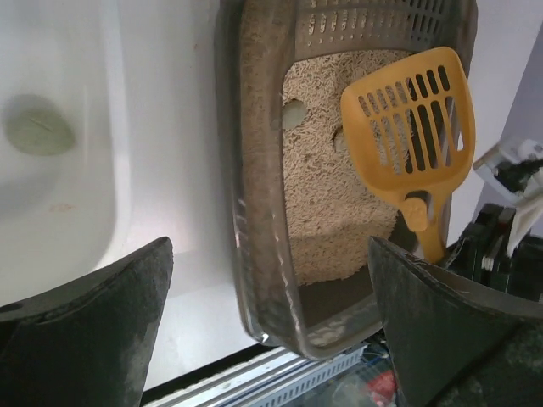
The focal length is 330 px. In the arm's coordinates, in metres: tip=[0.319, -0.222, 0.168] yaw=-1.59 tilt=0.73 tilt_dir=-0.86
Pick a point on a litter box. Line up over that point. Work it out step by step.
Litter box: pixel (317, 320)
Spot straight below the gripper: (164, 162)
Gap right in the picture ~ 0.117 m
Gap up in the picture ~ -0.177 m
Picture right, in the arm's axes = (cos(yaw), sin(yaw)) = (cos(-1.59), sin(-1.59)) = (-0.019, -1.000)
Picture up, in the arm's axes = (-sin(yaw), cos(yaw)) = (1.000, -0.019)
Move = gap right * picture right + gap up * picture up = 0.117 * (-0.019, -1.000) + (-0.177) * (1.000, -0.019) = (-0.179, -0.114) m
Target = tip + move = (0.319, -0.222) + (-0.179, -0.114) = (0.140, -0.336) m
Distance to move = sqrt((-0.179)**2 + (-0.114)**2) = 0.212 m
Lined up before the move (within 0.02 m)? 0.212 >= 0.02, so no
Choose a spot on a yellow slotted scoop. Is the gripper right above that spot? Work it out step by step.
Yellow slotted scoop: pixel (399, 102)
Spot straight below the gripper: (164, 162)
Gap right in the picture ~ 0.181 m
Gap up in the picture ~ 0.042 m
Picture right, in the arm's axes = (cos(yaw), sin(yaw)) = (cos(-1.59), sin(-1.59)) = (-0.019, -1.000)
Picture up, in the arm's axes = (-sin(yaw), cos(yaw)) = (1.000, -0.019)
Move = gap right * picture right + gap up * picture up = 0.181 * (-0.019, -1.000) + 0.042 * (1.000, -0.019) = (0.039, -0.182) m
Target = tip + move = (0.319, -0.222) + (0.039, -0.182) = (0.358, -0.404) m
Distance to move = sqrt(0.039**2 + (-0.182)**2) = 0.186 m
Lined up (within 0.02 m)? 0.186 >= 0.02, so no
